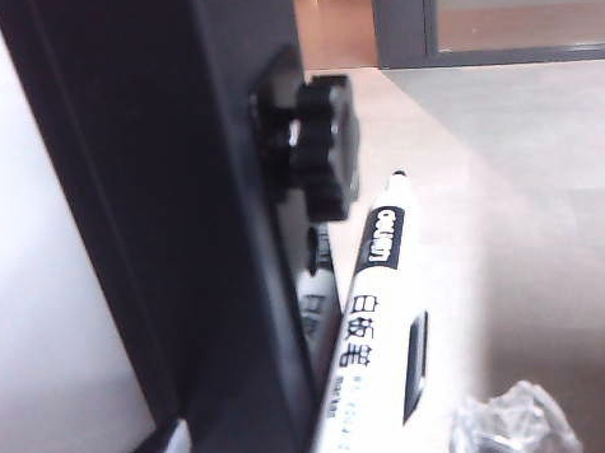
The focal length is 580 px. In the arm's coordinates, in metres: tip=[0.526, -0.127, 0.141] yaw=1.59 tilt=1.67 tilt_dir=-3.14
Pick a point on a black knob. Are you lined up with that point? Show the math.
Black knob: at (324, 139)
Where the gripper would land, going straight down: (326, 435)
Error right in the image ≈ 0.005 m
Error up in the image ≈ 0.007 m
Image right, in the arm's axes = (cos(yaw), sin(yaw)) = (cos(1.59), sin(1.59)) = (-0.019, 1.000)
Image up, in the arm's axes = (-sin(yaw), cos(yaw)) = (-1.000, -0.019)
Move = error right × image right + error up × image up = 0.005 × (-0.019, 1.000) + 0.007 × (-1.000, -0.019) = (-0.007, 0.005) m
New position = tip + move = (0.526, -0.127) + (-0.007, 0.005) = (0.519, -0.122) m
Distance to move = √((-0.007)² + 0.005²) = 0.009 m
Lined up (within 0.02 m)? 0.009 < 0.02, so yes
